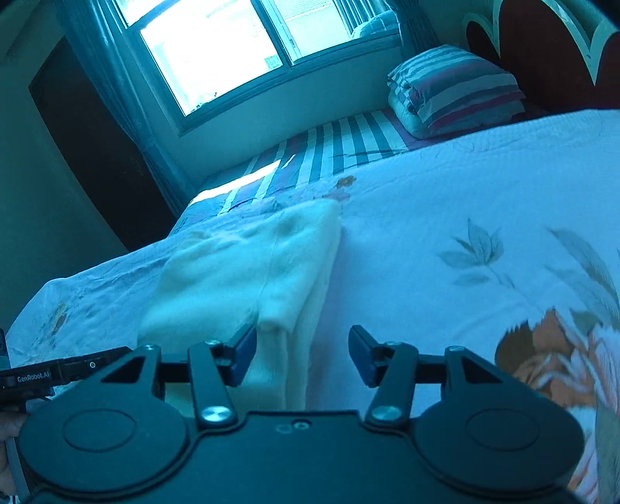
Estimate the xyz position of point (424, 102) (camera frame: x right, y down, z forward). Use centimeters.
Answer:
(47.1, -62.8, 92.6)

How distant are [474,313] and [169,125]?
212.8 centimetres

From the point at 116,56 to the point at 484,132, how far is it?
7.072ft

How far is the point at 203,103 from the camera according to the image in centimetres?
173.3

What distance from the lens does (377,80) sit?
1.473 metres

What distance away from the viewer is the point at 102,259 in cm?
222.9

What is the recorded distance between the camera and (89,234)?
2120 millimetres

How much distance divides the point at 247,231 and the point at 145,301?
0.193 m

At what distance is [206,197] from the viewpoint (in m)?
1.586

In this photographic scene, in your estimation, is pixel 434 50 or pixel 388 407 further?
pixel 434 50

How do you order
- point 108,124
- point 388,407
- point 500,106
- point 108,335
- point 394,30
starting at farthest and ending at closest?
point 108,124, point 394,30, point 500,106, point 108,335, point 388,407

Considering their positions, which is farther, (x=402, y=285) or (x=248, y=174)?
(x=248, y=174)

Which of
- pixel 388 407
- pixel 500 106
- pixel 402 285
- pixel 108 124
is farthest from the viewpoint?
pixel 108 124

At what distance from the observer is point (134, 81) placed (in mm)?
1459

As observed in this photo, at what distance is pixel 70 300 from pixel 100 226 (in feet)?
7.258

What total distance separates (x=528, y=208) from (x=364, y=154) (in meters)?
1.025

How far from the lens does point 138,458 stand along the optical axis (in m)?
0.040

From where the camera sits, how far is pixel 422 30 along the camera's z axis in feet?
3.781

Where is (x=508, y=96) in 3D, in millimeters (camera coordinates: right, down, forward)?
(798, -653, 775)

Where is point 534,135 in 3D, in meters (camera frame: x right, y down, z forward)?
(0.301, -0.167, 0.258)

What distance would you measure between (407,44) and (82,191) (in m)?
2.840

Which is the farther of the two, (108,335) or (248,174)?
(248,174)

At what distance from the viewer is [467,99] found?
83.9cm
